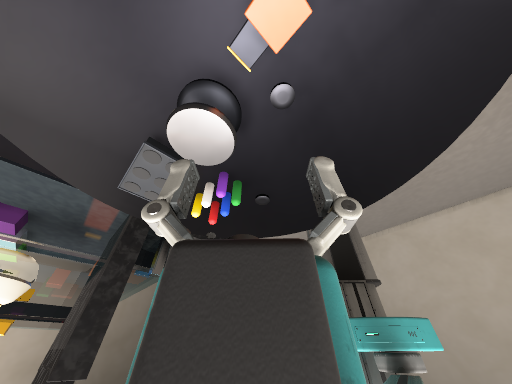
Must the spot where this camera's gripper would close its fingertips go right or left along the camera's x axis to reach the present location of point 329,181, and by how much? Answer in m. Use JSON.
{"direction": "right", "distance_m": 0.041}

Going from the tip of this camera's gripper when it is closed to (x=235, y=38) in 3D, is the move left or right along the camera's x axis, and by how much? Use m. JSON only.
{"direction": "left", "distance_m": 0.033}

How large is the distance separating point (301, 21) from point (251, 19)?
0.240 ft

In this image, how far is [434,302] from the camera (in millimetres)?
1773

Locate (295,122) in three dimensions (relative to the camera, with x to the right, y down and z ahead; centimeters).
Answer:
(9.5, -16.8, 45.0)

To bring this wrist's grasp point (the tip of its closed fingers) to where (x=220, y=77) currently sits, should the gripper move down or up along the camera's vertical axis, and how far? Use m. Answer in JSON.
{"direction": "up", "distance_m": 0.215}

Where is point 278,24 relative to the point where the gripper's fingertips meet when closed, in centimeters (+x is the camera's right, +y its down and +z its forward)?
(3.6, -23.2, 15.7)

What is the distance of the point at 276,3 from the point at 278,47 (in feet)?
0.16

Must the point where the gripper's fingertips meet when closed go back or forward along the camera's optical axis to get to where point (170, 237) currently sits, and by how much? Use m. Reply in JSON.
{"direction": "back", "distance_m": 0.037}

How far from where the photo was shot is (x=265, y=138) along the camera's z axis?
48.3 centimetres

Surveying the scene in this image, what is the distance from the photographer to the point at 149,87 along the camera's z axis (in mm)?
390

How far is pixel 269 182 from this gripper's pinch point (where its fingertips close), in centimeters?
49.1

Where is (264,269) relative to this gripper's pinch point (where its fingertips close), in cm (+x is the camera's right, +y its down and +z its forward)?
(0.4, 3.1, -8.3)

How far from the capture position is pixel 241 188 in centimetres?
59.5

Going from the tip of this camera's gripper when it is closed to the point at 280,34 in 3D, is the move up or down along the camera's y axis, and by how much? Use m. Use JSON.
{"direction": "up", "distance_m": 0.224}

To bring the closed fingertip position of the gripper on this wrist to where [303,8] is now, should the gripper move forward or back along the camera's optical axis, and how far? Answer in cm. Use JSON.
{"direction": "forward", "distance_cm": 14.4}

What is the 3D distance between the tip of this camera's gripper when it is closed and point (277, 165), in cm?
44.3

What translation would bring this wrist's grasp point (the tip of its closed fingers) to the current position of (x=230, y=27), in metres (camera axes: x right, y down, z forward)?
(-0.041, -0.265, 0.200)

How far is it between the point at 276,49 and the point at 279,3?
5.2 cm

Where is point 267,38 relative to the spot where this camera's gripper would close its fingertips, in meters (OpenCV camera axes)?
(0.020, -0.221, 0.169)
